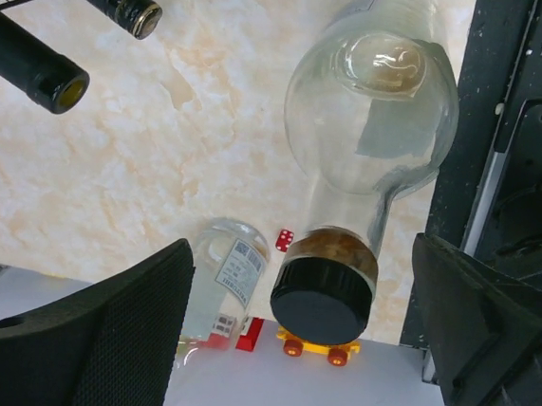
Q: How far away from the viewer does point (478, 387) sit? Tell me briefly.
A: Point (478, 387) has a depth from the camera of 3.7 inches.
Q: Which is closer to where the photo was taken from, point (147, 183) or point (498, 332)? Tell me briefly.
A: Point (147, 183) and point (498, 332) differ in depth, and the closer of them is point (498, 332).
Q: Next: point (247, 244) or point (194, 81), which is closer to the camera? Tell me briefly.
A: Of the two, point (247, 244) and point (194, 81), the one nearest the camera is point (194, 81).
